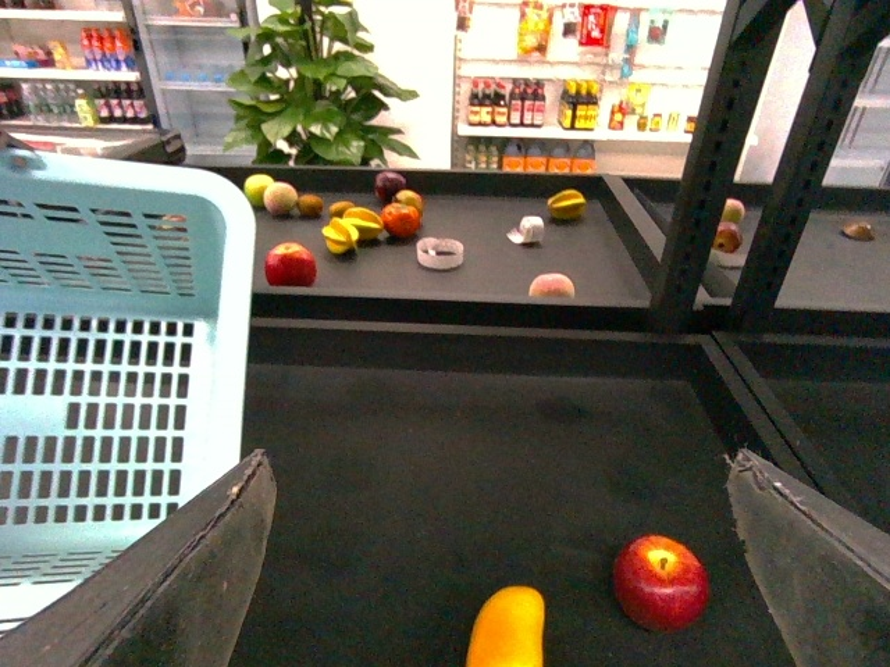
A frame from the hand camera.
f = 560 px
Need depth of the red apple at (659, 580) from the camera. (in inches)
about 19.1 inches
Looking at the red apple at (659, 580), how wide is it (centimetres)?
about 8.1 centimetres
